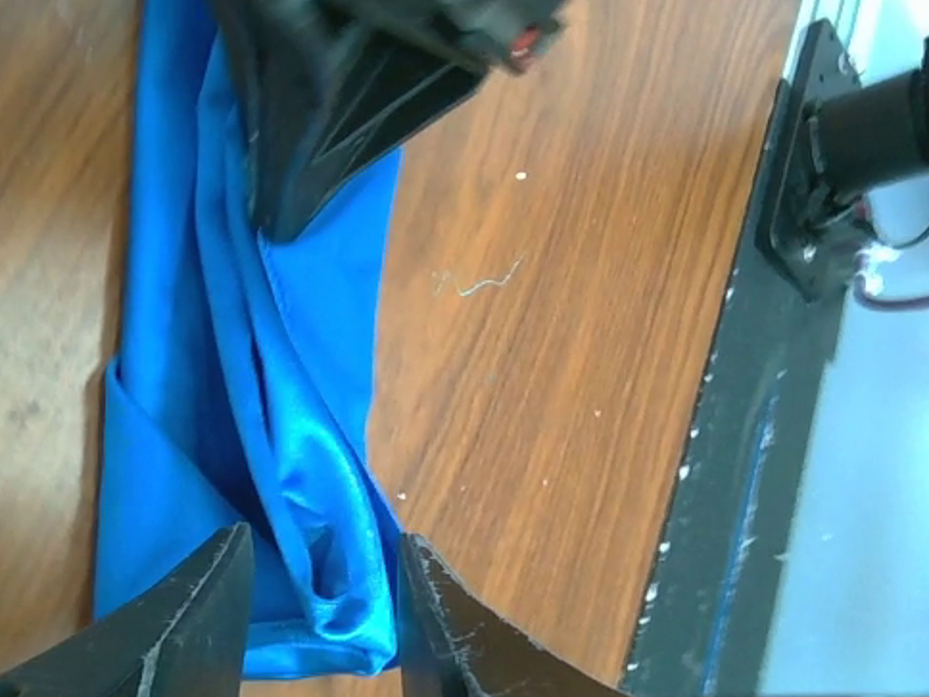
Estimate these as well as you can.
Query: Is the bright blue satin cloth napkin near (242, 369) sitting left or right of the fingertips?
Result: Left
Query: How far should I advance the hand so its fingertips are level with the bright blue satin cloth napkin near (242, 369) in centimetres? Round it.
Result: Approximately 7 cm
